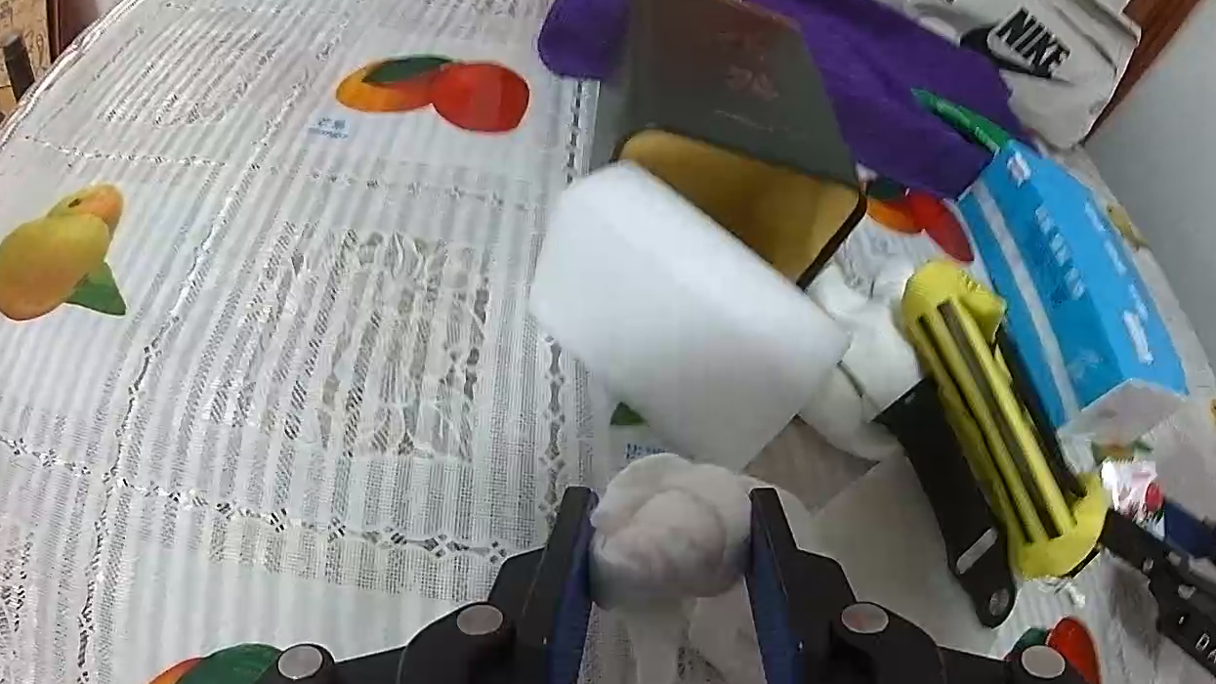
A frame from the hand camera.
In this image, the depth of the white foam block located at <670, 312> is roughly 14.8 cm.
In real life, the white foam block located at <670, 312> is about 8.1 cm long.
